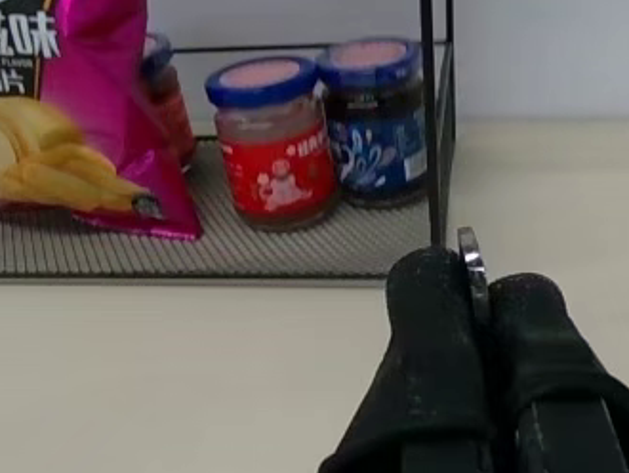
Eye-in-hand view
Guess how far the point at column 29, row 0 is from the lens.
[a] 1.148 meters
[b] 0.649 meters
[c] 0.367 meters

c

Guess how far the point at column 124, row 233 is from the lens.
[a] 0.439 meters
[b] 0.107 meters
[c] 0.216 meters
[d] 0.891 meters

a

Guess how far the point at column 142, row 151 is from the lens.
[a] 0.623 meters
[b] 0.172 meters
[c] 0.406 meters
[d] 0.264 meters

c

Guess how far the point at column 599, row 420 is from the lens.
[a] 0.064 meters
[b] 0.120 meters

a

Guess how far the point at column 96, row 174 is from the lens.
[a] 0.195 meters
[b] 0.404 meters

b

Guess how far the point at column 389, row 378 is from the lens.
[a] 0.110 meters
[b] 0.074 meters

b

